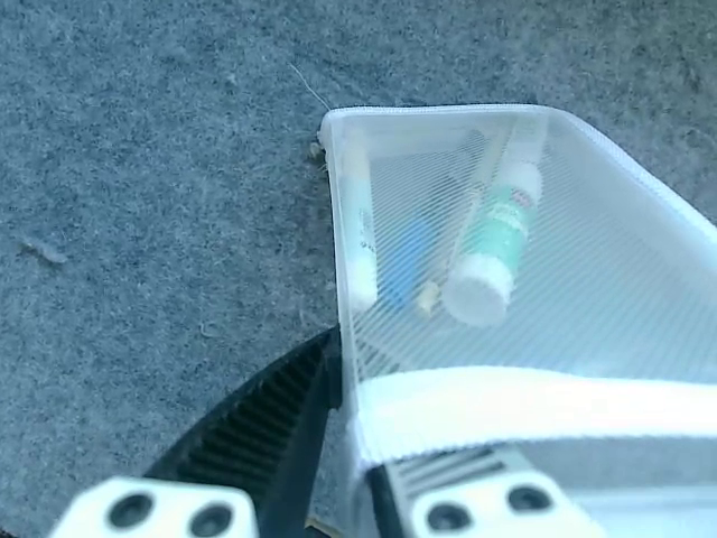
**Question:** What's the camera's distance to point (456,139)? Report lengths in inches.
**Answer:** 9.8 in

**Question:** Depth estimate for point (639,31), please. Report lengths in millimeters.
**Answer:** 253 mm

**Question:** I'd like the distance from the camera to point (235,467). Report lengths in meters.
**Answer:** 0.085 m

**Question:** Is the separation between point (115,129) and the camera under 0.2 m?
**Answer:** no

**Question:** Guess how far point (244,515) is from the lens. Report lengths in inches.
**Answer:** 2.8 in

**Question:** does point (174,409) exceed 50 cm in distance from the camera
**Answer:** no

